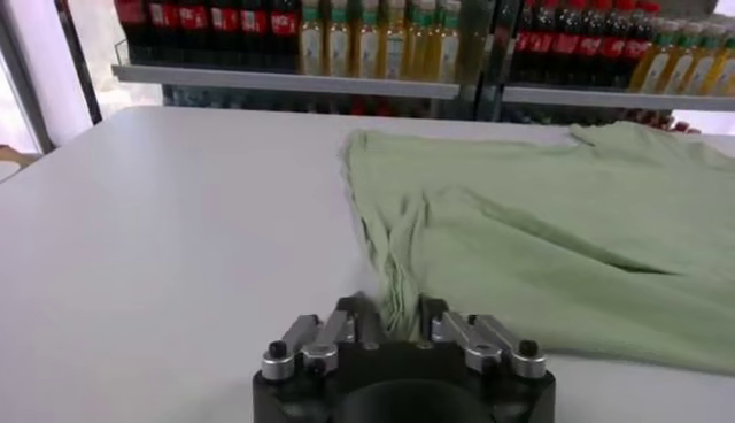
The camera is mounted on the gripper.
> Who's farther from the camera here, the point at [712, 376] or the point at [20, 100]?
point at [20, 100]
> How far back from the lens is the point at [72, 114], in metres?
1.61
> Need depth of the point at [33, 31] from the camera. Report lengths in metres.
1.41
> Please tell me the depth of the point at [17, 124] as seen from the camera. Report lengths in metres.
1.61
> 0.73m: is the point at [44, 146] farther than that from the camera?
yes
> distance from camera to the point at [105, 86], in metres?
1.46
